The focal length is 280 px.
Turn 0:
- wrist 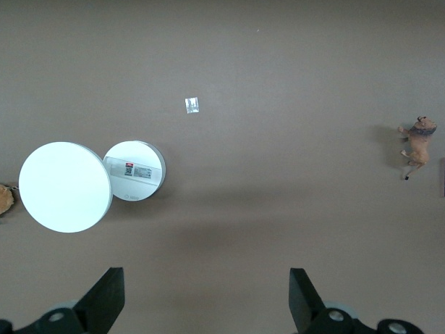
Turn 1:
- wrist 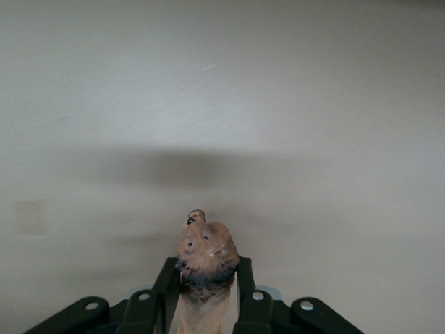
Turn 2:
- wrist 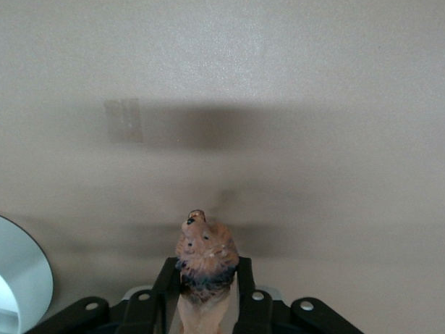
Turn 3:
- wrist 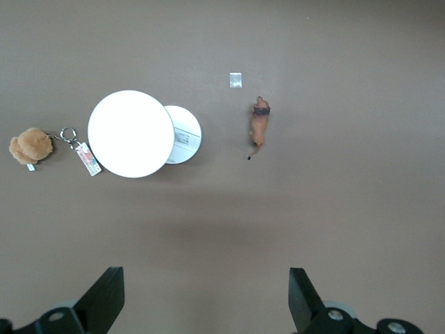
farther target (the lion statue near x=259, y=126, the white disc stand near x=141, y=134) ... The lion statue.
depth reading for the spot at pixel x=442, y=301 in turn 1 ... 11 in.
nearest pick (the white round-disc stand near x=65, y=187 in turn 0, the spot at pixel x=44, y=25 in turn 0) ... The white round-disc stand near x=65, y=187 in turn 0.
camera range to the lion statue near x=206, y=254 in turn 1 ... 5 in.
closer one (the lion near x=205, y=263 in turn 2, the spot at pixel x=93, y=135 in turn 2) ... The lion near x=205, y=263 in turn 2.
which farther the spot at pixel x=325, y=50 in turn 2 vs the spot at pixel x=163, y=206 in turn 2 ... The spot at pixel x=163, y=206 in turn 2.
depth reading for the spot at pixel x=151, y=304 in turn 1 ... 4 in.
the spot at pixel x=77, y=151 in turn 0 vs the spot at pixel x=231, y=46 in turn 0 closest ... The spot at pixel x=77, y=151 in turn 0.
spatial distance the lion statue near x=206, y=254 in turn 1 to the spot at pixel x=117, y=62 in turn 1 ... 7 in.
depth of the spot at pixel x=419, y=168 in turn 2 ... 8 in.
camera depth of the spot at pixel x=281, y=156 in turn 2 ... 8 in.
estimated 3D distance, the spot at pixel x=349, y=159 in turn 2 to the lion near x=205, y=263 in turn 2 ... 5 in.
